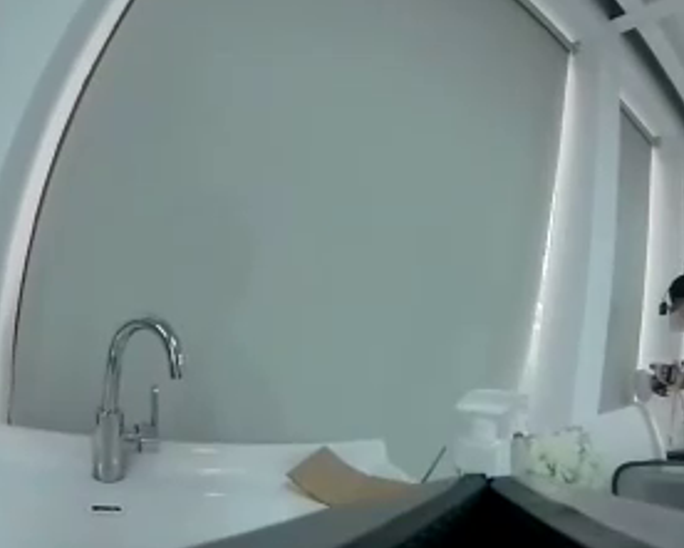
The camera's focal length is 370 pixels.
How far does the spot at pixel (x=400, y=142) lie from the point of view of this shot (meters)?
Answer: 1.065
As seen in the photo, which lies farther from the camera: the spot at pixel (x=551, y=137) or the spot at pixel (x=249, y=162)?
Answer: spot at pixel (x=551, y=137)
Please verify whether the lens is less than 3 metres from the spot at pixel (x=499, y=355). (yes/no)
Answer: yes
The spot at pixel (x=516, y=35) — depth (meters)?
Answer: 1.310
